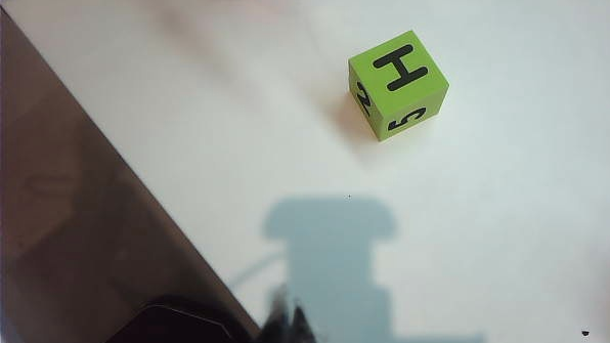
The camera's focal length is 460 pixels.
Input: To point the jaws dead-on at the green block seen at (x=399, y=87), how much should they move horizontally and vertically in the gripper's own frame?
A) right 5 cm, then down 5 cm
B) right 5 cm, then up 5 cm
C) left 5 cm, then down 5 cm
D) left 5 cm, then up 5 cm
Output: A) right 5 cm, then down 5 cm
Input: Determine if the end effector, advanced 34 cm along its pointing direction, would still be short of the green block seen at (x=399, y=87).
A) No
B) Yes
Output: A) No
